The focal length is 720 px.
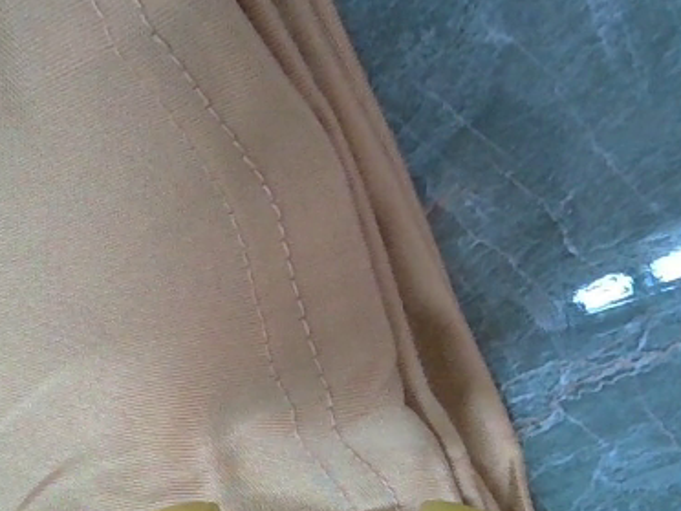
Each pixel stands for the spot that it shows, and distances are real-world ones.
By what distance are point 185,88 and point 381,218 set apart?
3.3 centimetres

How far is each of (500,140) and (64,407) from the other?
0.086 metres

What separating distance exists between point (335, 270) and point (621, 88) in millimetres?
47

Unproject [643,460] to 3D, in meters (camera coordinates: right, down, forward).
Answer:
(0.049, 0.034, 0.118)

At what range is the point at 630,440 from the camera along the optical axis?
116 mm

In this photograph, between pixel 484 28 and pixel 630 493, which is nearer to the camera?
pixel 484 28

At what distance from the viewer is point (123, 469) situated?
12.8 centimetres

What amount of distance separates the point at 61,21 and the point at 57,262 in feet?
0.123

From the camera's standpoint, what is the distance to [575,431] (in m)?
0.117

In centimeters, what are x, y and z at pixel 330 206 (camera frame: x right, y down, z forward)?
(-0.2, -0.7, 10.4)

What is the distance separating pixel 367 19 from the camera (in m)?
0.095

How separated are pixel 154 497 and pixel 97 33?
8.1 centimetres

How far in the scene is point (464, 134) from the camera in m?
0.100

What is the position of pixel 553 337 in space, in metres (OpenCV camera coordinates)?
(0.033, 0.013, 0.111)

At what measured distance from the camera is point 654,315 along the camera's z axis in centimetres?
10.8

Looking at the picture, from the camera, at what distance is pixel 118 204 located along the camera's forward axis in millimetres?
108

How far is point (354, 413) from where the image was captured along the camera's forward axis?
0.384 ft

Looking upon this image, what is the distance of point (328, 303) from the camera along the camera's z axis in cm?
11.0

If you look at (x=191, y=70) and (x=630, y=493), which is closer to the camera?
(x=191, y=70)

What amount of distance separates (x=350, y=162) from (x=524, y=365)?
42 millimetres
